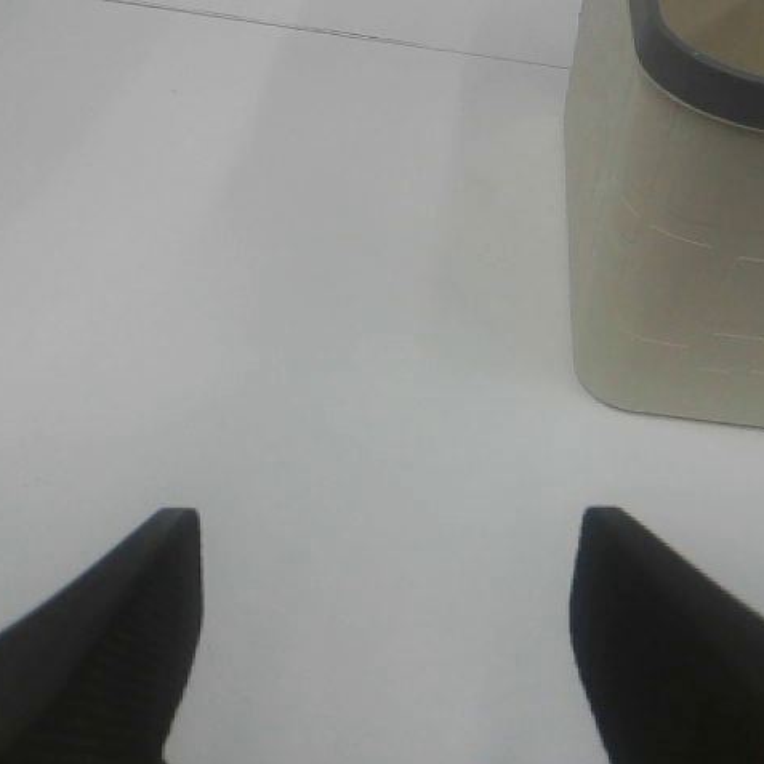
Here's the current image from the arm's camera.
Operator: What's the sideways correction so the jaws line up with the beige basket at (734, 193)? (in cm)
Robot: 13.7 cm right.
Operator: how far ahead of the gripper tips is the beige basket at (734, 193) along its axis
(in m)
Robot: 0.207 m.
